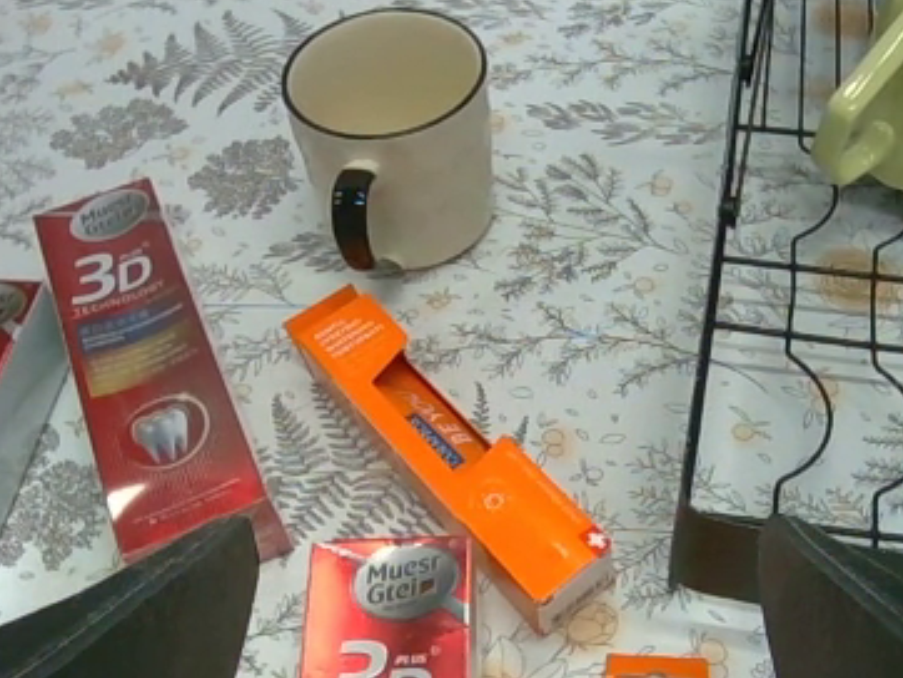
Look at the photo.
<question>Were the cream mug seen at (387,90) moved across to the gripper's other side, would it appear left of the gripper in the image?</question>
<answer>no</answer>
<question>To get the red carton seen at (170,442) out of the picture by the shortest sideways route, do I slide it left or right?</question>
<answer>left</answer>
